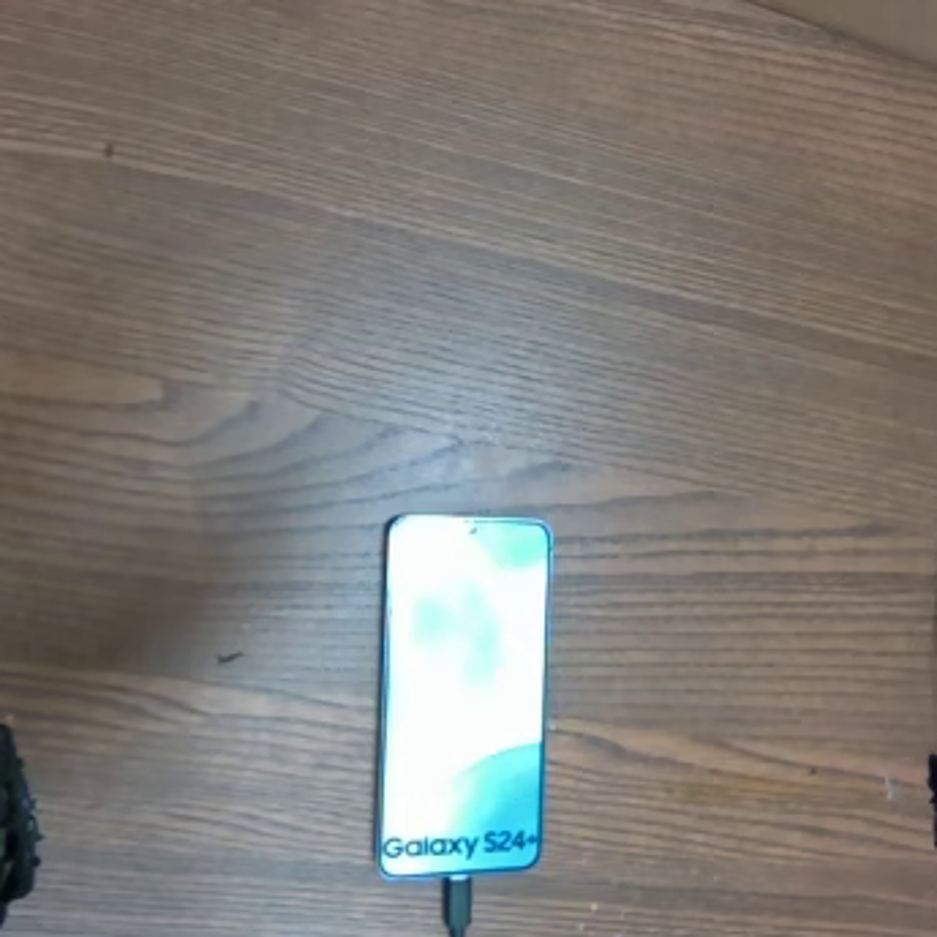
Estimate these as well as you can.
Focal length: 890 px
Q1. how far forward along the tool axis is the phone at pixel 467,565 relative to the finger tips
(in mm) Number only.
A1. 262

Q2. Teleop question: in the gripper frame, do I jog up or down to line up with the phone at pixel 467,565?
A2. down

